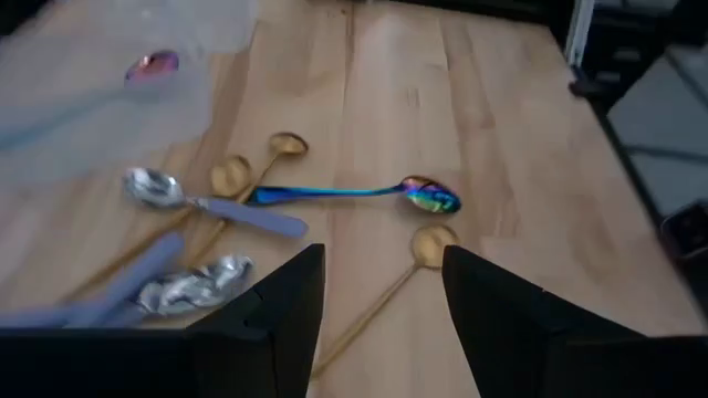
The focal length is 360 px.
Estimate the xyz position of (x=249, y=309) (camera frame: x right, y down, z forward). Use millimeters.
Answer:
(-19, 19, 65)

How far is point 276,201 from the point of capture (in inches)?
12.90

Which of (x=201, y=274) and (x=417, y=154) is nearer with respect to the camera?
(x=201, y=274)

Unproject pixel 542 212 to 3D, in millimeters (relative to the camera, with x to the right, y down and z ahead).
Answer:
(191, 11, 365)

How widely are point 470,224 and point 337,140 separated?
161 mm

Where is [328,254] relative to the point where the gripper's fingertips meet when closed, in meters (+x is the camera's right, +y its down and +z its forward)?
(-0.034, 0.026, 0.195)

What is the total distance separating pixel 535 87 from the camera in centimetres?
49.7

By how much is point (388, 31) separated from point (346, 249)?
0.37m

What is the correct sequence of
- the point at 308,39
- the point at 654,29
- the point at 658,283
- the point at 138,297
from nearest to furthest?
the point at 138,297 < the point at 658,283 < the point at 308,39 < the point at 654,29

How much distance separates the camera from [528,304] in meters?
0.07

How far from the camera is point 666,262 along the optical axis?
0.35m

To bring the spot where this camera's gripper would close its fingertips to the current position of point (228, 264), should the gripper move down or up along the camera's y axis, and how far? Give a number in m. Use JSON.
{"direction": "down", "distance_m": 0.028}

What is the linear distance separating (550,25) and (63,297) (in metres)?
0.74

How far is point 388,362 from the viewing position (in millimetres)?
262

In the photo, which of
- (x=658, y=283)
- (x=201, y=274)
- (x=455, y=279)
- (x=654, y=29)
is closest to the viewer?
(x=455, y=279)

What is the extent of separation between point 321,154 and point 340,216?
7.7cm

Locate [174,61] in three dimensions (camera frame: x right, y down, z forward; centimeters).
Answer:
(-20.1, -15.5, 39.1)

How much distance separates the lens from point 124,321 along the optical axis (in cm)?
24.4

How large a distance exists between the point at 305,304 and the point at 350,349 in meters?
0.20

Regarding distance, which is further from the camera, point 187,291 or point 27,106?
point 27,106

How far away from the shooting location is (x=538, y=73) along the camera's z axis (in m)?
0.52

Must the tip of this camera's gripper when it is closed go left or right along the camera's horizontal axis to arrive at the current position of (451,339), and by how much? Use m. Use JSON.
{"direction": "right", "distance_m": 0.064}

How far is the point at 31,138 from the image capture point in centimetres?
33.0

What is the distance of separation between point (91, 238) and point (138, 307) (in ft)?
0.27

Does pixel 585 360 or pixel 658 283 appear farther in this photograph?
pixel 658 283

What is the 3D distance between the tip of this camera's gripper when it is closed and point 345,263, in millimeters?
197

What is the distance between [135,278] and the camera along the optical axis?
9.85 inches
